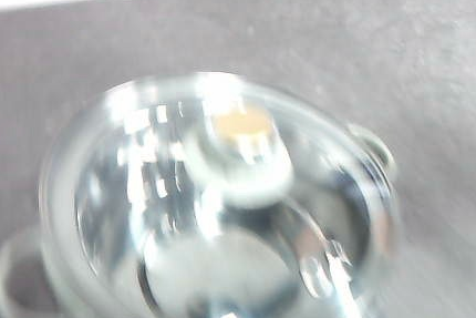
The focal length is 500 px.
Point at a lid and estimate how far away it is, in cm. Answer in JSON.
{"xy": [168, 238], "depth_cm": 45.4}
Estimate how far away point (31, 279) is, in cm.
43.0
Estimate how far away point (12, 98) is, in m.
0.552
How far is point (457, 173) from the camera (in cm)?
63.8
